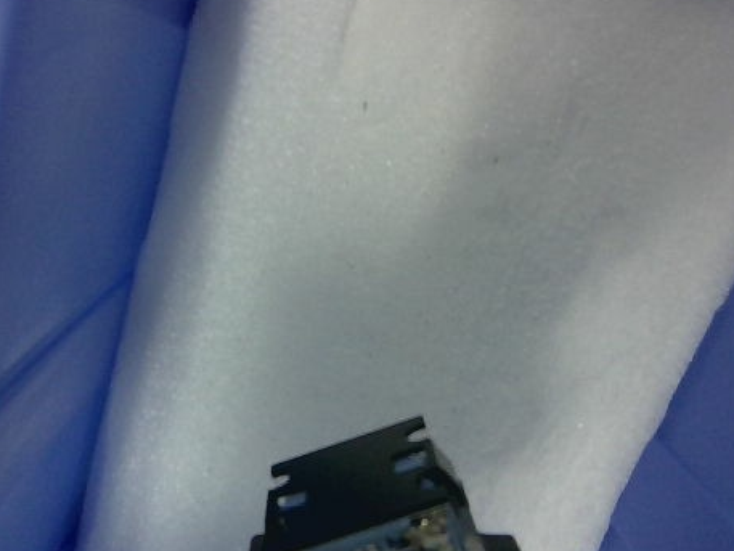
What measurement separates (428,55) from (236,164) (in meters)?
0.060

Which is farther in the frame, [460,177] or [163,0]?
[460,177]

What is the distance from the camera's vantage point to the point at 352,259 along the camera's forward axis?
0.719 ft

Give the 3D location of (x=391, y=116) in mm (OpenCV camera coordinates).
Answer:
(7, -44, 210)

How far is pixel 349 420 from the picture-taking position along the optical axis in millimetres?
231

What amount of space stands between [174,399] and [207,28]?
0.356 feet

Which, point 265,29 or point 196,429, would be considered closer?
point 265,29

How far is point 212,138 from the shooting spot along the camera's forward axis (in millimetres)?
209

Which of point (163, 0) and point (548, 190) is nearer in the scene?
point (163, 0)

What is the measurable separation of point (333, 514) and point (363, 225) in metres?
0.107

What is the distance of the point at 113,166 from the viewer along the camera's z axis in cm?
16.9

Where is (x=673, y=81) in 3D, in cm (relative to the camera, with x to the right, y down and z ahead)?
(8.4, -5.3, 21.4)

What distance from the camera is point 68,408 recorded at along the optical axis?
0.186 meters

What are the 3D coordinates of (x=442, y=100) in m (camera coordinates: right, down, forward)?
(0.021, -0.048, 0.211)

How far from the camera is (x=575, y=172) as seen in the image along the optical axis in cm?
21.8

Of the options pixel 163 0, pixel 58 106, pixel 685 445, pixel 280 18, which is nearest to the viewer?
pixel 58 106

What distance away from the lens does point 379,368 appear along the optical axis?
22.8cm

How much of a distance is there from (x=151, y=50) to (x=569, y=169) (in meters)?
0.118

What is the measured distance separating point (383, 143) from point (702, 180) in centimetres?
9.2

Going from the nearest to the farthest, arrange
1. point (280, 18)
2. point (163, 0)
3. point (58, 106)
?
point (58, 106) < point (163, 0) < point (280, 18)

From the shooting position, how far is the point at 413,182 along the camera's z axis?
0.215 m

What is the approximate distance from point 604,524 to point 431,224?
11.7 cm

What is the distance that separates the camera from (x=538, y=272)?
0.735 ft
